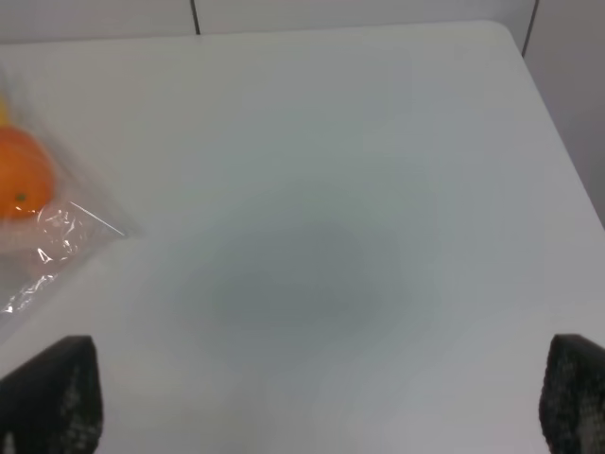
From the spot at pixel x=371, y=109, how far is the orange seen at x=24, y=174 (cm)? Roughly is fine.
The distance is about 33 centimetres.
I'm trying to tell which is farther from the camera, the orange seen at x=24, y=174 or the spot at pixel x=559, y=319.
The orange seen at x=24, y=174 sits farther back.
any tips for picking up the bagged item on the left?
Grip gently around the round item through the bag, since the loose plastic could slip or snag.
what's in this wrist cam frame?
A mostly bare pale tabletop with a clear plastic bag holding something round and orange at the left edge, and dark gripper fingers in the two bottom corners.
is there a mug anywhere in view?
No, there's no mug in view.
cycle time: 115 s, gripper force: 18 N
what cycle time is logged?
The logged cycle time is 115 s.
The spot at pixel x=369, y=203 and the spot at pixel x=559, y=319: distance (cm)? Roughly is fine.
Looks like 18 centimetres.
